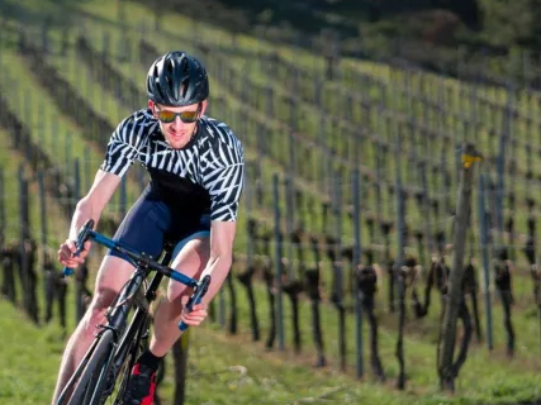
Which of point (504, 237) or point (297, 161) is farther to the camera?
point (297, 161)

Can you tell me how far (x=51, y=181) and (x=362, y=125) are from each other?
50.4 ft

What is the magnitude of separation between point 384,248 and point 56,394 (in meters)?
27.1

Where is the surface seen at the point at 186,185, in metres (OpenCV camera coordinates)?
(-0.46, -0.09, 9.82)

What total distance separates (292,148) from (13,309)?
1522cm

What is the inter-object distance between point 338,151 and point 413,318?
95.2ft

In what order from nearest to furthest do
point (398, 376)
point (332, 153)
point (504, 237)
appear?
1. point (398, 376)
2. point (504, 237)
3. point (332, 153)

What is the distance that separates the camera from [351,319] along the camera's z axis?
30.9 meters

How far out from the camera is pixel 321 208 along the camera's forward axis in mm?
47026

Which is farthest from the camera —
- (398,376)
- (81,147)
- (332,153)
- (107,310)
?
(81,147)

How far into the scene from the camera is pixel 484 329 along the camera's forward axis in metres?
29.6

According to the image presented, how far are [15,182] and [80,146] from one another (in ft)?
32.8

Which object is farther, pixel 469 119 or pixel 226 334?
pixel 469 119

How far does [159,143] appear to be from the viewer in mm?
9872

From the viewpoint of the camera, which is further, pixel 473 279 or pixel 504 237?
pixel 504 237

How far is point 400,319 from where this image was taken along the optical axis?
70.9 ft

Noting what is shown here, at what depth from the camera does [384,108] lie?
62050 mm

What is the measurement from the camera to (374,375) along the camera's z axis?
72.7 ft

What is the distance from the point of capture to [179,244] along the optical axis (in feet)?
32.6

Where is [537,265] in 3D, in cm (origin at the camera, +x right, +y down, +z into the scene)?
(420, 99, 2805)

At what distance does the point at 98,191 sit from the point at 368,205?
37149 millimetres

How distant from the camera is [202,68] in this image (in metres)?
9.47

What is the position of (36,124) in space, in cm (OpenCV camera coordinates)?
(-897, -298, 6788)
